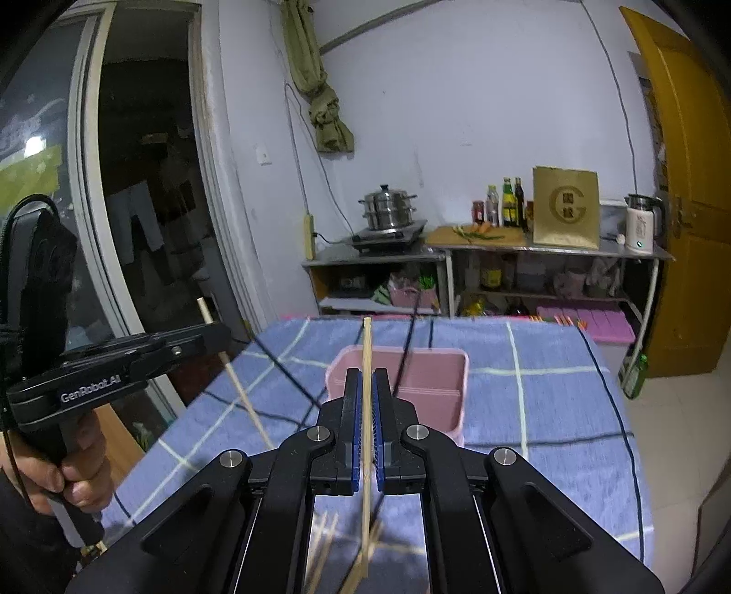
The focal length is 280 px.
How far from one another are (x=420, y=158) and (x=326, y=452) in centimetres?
164.0

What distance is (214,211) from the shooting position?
1.174 m

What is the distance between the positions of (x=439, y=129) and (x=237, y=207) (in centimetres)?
113.1

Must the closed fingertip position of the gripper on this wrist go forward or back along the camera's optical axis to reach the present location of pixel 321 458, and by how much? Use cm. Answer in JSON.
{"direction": "back", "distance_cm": 5.9}

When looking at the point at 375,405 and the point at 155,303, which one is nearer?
the point at 375,405

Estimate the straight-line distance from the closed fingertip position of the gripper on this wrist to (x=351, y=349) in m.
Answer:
0.212

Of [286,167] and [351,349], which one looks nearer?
[351,349]

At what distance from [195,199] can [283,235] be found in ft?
6.480

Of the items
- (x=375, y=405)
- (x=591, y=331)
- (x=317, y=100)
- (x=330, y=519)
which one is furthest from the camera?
(x=317, y=100)

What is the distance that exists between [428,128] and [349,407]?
5.375 feet

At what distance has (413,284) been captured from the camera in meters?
1.302

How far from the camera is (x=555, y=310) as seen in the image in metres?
1.200

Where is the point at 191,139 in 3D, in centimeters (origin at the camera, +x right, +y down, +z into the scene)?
(-145.7, -141.7, 173.1)

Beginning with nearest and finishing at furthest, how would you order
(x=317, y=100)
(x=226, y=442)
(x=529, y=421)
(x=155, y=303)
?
(x=529, y=421), (x=226, y=442), (x=317, y=100), (x=155, y=303)

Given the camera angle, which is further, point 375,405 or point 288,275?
point 288,275

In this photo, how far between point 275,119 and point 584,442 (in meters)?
1.650

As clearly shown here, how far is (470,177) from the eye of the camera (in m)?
1.342

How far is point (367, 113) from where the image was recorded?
1400 mm

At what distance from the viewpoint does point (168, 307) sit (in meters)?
2.838

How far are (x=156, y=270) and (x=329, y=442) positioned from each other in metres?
3.545

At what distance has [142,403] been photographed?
85.8 centimetres

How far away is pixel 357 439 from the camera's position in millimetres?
77

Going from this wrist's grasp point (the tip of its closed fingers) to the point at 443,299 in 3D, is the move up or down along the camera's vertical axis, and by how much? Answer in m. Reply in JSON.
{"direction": "up", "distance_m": 0.072}

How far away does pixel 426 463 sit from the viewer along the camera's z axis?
0.067m

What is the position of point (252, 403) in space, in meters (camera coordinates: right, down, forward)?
(-0.206, 0.179, 0.474)

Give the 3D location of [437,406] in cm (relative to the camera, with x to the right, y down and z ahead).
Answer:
(7.7, 10.3, 27.3)

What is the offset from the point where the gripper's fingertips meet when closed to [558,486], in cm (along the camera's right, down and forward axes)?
(22.5, 17.2, 8.8)
